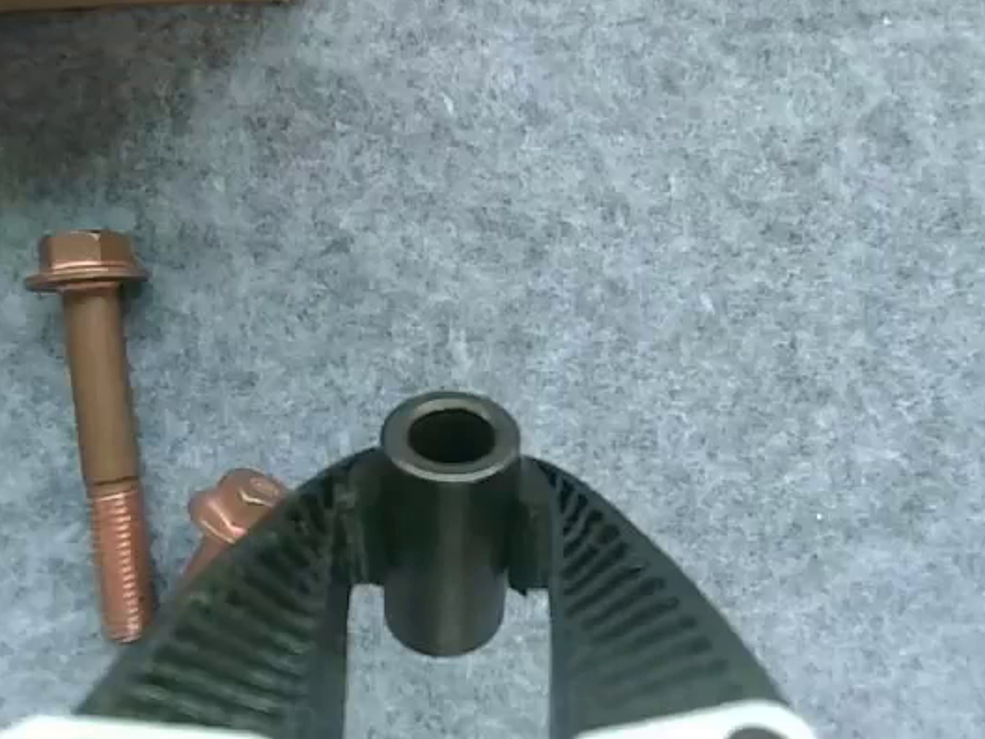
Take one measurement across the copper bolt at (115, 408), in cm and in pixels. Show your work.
Physical size ~ 6.1 cm
Edges: (75, 231), (150, 561)
Size in pixels = sqrt((150 - 75)**2 + (561 - 231)**2) = 338 px
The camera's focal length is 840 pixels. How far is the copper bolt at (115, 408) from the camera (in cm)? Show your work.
Distance from the camera = focal length * physical size / size in pixels = 840 * 6.1 / 338 = 15.2 cm
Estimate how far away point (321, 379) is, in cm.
15.9
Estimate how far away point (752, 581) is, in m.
0.156
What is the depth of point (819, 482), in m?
0.157
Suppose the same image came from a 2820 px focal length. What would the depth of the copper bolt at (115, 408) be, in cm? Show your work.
Distance from the camera = focal length * physical size / size in pixels = 2820 * 6.1 / 338 = 50.9 cm
